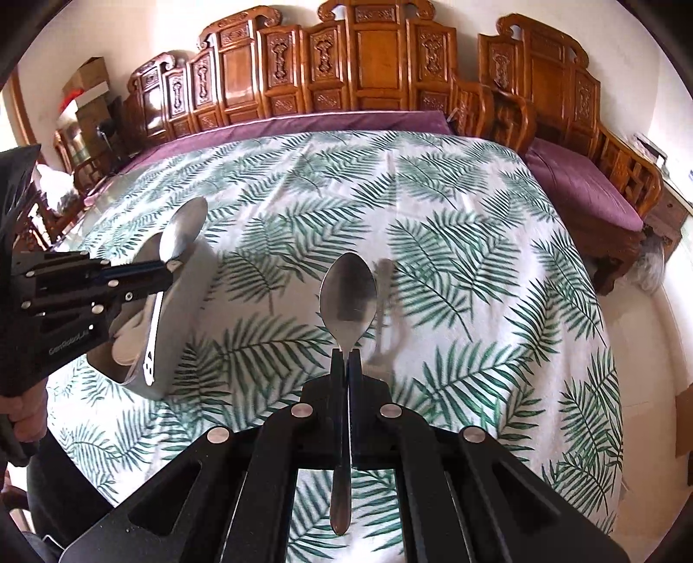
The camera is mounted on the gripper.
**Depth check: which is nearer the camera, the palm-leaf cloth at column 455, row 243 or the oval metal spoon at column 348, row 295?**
The oval metal spoon.

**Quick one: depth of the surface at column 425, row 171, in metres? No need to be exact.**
Approx. 0.43 metres.

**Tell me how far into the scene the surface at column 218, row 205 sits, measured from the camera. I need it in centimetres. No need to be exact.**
Approx. 42 centimetres.

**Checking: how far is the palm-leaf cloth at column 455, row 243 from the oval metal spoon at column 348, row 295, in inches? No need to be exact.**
Approx. 9 inches.

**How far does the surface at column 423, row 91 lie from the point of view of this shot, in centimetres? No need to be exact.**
Approx. 89 centimetres.

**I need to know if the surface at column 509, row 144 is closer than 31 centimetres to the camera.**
No.

